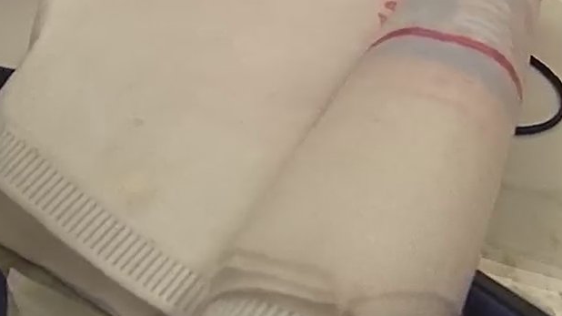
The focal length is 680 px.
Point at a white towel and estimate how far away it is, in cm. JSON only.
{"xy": [349, 270], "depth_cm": 11.6}
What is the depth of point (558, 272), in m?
0.162
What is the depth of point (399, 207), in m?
0.126
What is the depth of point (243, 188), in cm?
16.2
